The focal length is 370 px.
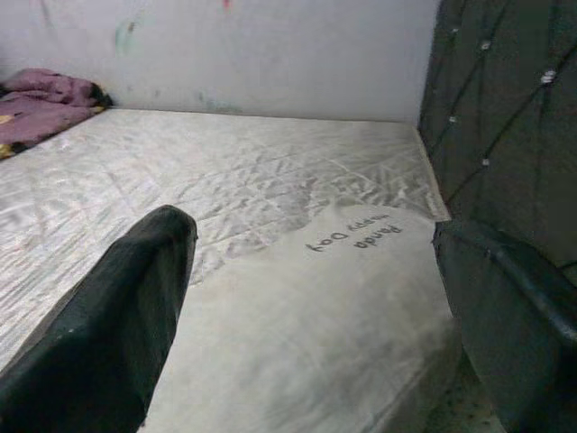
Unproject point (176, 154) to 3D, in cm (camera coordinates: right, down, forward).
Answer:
(-35.8, -18.1, 115.1)

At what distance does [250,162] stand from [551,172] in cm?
79.0

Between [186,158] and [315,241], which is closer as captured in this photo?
[315,241]

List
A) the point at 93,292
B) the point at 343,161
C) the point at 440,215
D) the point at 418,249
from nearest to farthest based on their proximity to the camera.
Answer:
the point at 93,292, the point at 418,249, the point at 440,215, the point at 343,161

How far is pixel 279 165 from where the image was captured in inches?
42.64

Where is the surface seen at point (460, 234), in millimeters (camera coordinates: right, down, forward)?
(42, 5, 90)

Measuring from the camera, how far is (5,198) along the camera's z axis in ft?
3.083

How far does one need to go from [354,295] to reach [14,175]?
3.582ft

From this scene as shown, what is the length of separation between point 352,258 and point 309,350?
14.8 cm

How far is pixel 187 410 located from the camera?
0.324 metres

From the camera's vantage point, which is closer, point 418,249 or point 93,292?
point 93,292

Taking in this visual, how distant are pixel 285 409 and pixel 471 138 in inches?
25.59

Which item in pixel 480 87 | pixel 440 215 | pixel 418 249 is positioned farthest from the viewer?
pixel 440 215

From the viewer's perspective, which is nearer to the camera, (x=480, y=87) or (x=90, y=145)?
(x=480, y=87)

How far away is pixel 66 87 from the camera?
1.469m

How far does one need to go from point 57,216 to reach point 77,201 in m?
0.071

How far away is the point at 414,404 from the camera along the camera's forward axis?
0.361m

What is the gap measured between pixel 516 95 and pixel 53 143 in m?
1.344

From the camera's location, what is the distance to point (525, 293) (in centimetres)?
6.6

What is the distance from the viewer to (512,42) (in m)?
0.591

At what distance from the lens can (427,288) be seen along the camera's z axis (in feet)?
1.460

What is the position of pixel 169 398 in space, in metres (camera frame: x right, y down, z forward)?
(-0.112, 0.172, 0.337)

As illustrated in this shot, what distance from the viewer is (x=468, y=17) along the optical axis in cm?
82.5
